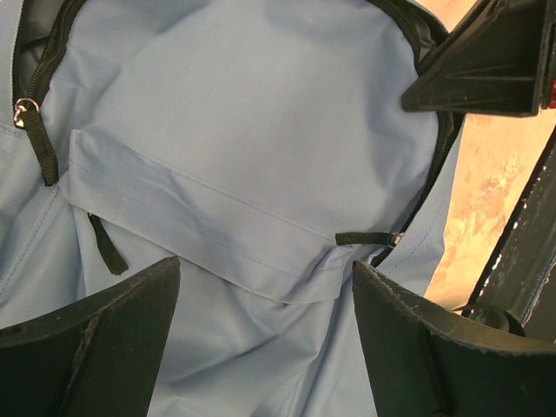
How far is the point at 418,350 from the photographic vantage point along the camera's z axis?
7.8 centimetres

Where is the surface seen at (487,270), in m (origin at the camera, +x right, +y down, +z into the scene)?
(0.213, 0.062, 0.350)

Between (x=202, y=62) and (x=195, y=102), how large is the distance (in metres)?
0.030

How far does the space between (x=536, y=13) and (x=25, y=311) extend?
1.068ft

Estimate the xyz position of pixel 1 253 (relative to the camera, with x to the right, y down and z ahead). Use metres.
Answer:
(-0.170, 0.025, 0.201)

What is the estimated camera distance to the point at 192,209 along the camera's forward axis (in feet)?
0.823

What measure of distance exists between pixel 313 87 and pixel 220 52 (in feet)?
0.245

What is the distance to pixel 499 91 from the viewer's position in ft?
0.667

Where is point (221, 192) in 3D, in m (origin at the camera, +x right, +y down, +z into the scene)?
(-0.048, -0.015, 0.262)

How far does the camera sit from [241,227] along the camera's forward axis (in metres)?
0.265

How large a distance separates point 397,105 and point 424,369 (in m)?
0.227

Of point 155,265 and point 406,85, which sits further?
point 406,85

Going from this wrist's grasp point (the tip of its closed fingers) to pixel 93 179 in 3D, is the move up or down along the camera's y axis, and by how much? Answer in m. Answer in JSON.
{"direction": "up", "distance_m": 0.045}

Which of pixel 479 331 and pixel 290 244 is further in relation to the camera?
pixel 290 244

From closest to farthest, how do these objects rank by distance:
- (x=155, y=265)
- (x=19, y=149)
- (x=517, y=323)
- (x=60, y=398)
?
(x=60, y=398), (x=155, y=265), (x=19, y=149), (x=517, y=323)

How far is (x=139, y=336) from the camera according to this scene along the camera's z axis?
0.348 ft

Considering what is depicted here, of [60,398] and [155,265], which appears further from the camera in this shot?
[155,265]

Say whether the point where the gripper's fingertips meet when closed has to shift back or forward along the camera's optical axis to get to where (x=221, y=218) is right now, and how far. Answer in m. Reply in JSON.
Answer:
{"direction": "forward", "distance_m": 0.113}

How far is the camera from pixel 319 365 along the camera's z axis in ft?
0.885

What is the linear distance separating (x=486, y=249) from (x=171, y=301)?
0.333 meters

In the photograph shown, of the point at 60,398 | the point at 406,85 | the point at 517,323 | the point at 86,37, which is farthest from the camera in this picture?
the point at 517,323

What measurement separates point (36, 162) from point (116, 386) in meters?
0.172

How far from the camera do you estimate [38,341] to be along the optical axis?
2.47 inches

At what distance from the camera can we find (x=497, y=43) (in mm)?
188

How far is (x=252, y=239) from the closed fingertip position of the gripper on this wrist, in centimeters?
12.0

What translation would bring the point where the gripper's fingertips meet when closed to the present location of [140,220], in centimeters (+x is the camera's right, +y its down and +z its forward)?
(-8.6, -1.9, 7.4)

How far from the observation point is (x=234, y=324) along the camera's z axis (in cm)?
25.1
